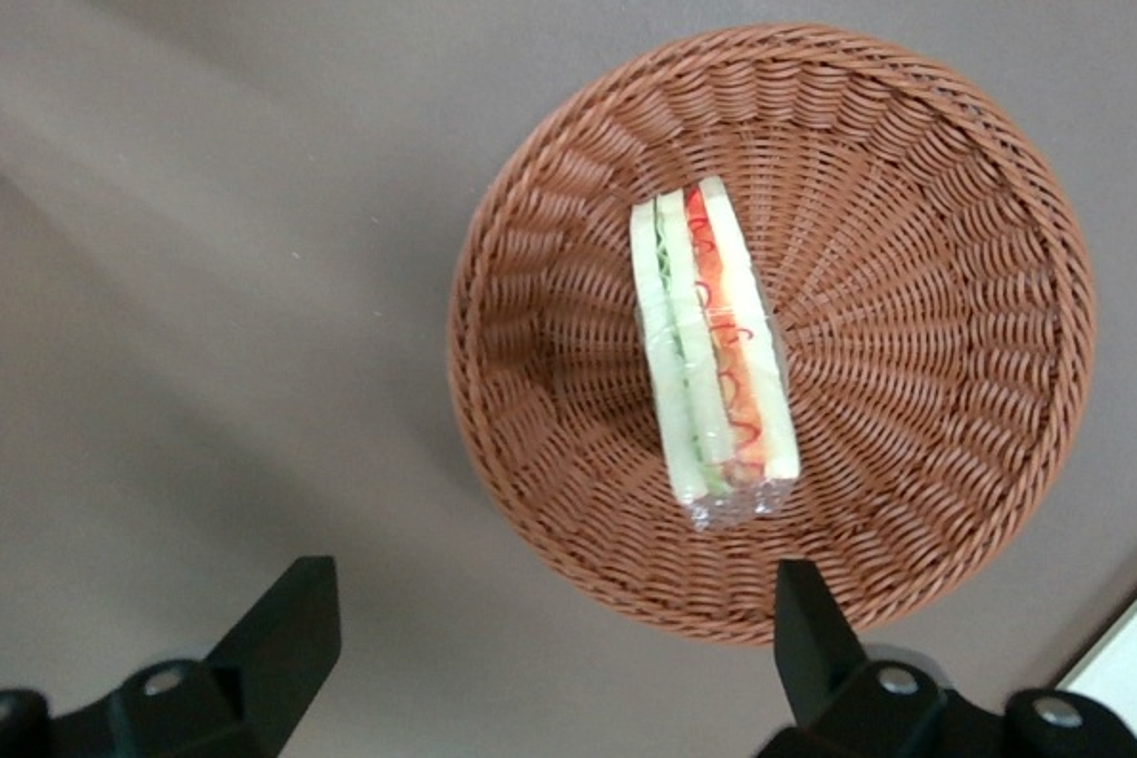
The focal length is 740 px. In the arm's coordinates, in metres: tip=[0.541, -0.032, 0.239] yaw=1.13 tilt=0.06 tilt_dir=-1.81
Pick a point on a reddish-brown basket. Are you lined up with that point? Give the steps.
Reddish-brown basket: at (919, 171)
Going straight down, the gripper lands at: (617, 354)
Error right in the image ≈ 0.147 m
Error up in the image ≈ 0.091 m
Image right, in the arm's axes = (cos(yaw), sin(yaw)) = (cos(1.13), sin(1.13)) = (0.427, 0.904)
Image up, in the arm's axes = (-sin(yaw), cos(yaw)) = (-0.904, 0.427)
Move = error right × image right + error up × image up = 0.147 × (0.427, 0.904) + 0.091 × (-0.904, 0.427) = (-0.019, 0.172) m
New position = tip + move = (0.541, -0.032) + (-0.019, 0.172) = (0.522, 0.140) m
Distance to move = √((-0.019)² + 0.172²) = 0.173 m
Lined up (within 0.02 m)? 0.173 ≥ 0.02, so no
